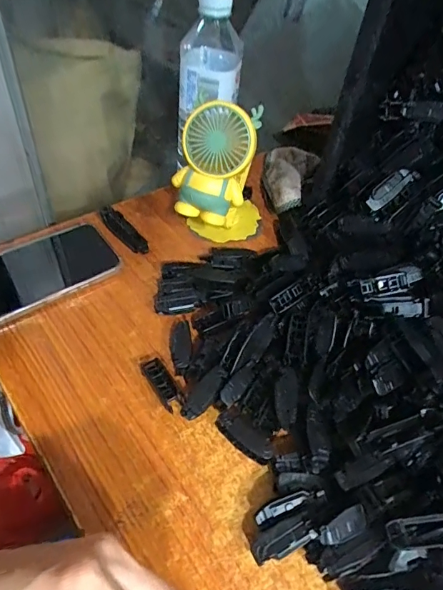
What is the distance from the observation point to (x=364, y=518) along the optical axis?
0.858 feet

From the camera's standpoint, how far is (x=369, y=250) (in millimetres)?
389

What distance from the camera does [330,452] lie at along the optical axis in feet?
0.97

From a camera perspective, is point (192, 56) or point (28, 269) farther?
point (28, 269)

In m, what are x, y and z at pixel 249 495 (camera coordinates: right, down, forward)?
(0.020, 0.144, 0.300)

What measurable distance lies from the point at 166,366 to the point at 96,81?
56.0cm

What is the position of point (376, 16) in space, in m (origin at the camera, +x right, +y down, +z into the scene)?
(0.124, -0.221, 0.333)

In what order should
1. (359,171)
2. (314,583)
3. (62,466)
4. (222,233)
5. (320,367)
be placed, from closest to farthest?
(314,583) < (62,466) < (320,367) < (359,171) < (222,233)

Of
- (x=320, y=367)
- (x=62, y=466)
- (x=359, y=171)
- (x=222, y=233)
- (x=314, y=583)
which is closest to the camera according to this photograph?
(x=314, y=583)

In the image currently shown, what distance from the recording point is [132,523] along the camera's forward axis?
282 mm

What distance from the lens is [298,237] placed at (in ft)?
1.46

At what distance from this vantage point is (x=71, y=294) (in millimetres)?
399

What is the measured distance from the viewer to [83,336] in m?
0.37

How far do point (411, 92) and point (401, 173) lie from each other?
108 millimetres

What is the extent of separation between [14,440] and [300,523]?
0.46m

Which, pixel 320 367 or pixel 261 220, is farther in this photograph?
pixel 261 220

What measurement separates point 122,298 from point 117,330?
0.04m

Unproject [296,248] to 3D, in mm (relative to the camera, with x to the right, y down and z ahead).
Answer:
(79, -48, 439)

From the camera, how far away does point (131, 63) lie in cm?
67.4

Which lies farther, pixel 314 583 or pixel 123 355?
pixel 123 355

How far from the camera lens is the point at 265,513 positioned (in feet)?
0.92

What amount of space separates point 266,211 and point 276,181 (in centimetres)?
3.7

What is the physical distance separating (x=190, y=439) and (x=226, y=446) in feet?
0.09
